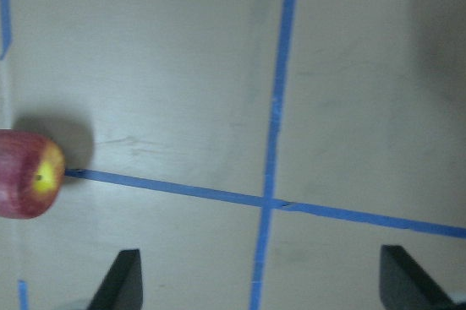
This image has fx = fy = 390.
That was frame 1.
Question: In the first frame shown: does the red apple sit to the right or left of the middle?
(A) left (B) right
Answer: (A)

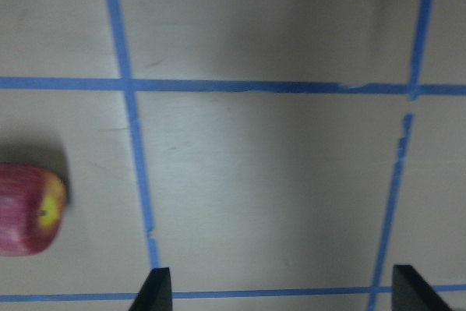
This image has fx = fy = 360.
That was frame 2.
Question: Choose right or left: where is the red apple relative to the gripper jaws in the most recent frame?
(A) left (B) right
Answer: (A)

